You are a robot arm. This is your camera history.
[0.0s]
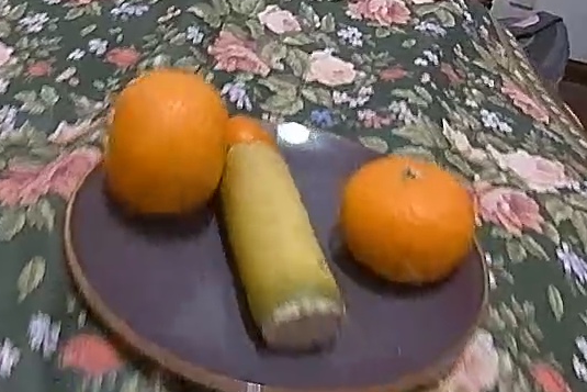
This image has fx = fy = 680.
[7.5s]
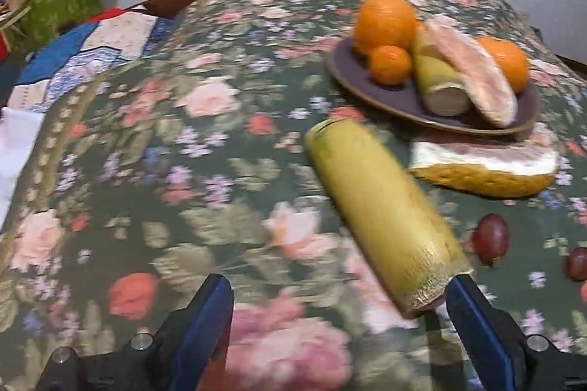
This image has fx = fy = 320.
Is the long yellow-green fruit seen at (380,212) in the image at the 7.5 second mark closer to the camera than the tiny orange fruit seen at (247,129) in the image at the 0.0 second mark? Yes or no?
Yes.
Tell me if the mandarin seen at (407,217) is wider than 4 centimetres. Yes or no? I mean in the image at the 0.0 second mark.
Yes.
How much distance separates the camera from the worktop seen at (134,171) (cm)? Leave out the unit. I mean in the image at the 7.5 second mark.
16.6
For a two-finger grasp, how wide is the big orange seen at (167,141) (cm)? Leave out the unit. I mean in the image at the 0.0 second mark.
5.4
